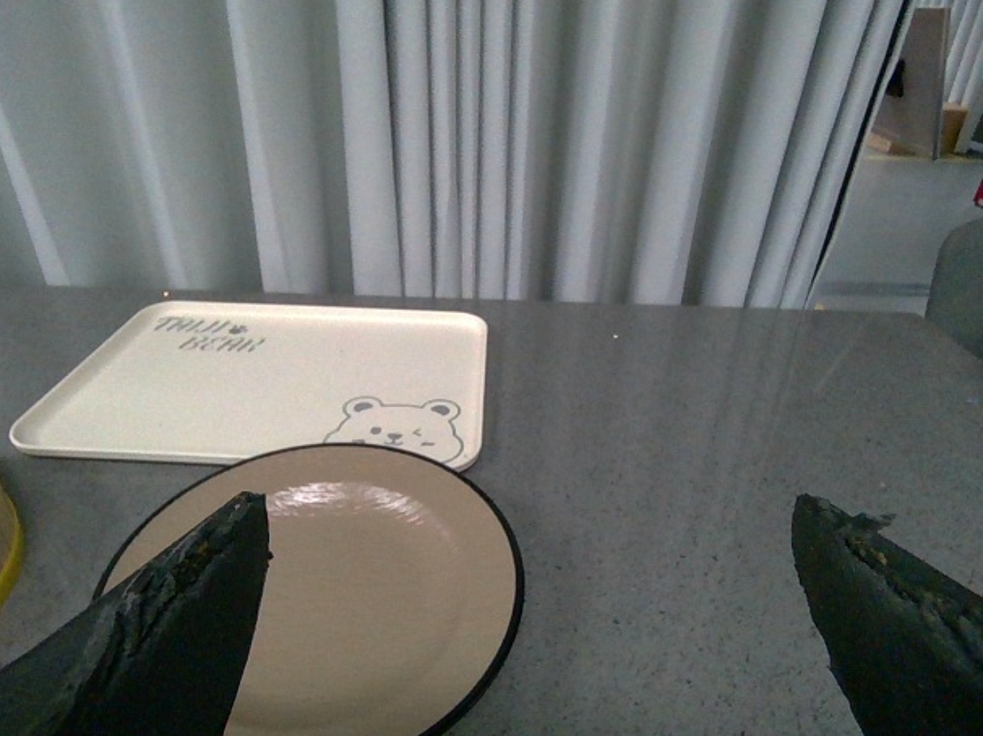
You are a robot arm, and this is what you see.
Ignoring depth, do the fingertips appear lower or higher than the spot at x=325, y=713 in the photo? higher
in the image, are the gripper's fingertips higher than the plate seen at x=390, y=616 yes
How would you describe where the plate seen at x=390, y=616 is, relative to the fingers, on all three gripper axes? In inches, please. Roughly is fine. left: 2 / down: 9 / forward: 6
